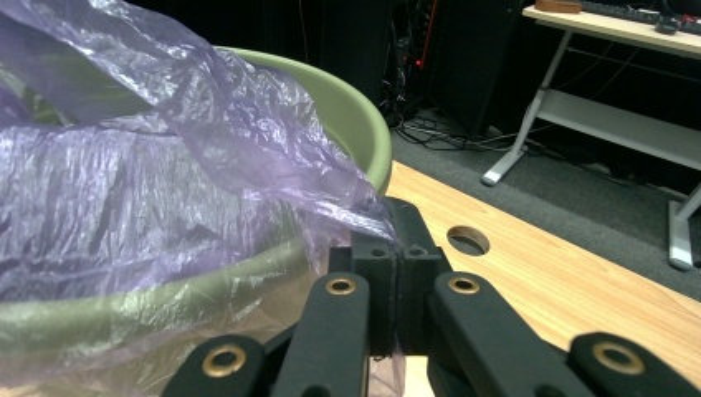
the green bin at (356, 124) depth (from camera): 0.203 m
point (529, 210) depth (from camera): 1.574 m
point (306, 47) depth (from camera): 1.572 m
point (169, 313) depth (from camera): 0.078 m
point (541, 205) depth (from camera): 1.610 m
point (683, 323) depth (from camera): 0.352 m
